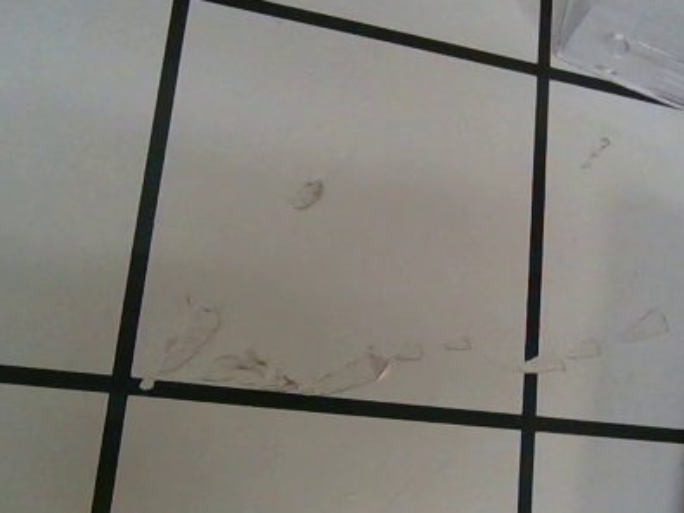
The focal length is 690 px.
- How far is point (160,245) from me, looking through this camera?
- 16.6 centimeters
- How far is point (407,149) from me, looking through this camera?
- 18.3 centimeters
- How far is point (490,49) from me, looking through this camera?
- 19.5 centimeters
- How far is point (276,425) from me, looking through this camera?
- 16.0 centimeters
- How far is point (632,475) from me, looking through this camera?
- 17.1 centimeters
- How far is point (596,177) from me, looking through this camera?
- 19.1 centimeters
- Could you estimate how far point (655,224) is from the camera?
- 19.1 centimeters
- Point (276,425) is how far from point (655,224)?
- 12.1 centimeters
